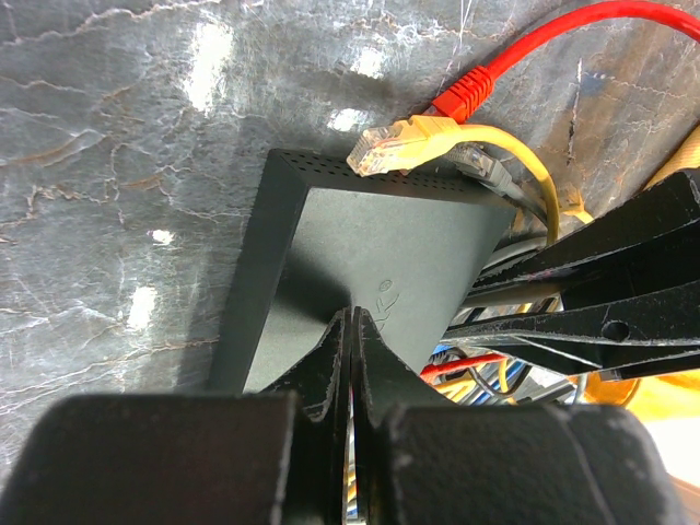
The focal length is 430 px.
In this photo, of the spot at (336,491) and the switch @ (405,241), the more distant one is the switch @ (405,241).
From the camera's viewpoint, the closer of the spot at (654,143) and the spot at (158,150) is the spot at (158,150).
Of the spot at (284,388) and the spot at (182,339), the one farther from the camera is the spot at (182,339).
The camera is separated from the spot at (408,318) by 17.6cm.
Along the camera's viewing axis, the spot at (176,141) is 10.9cm out.
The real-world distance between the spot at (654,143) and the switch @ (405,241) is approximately 24.0cm.
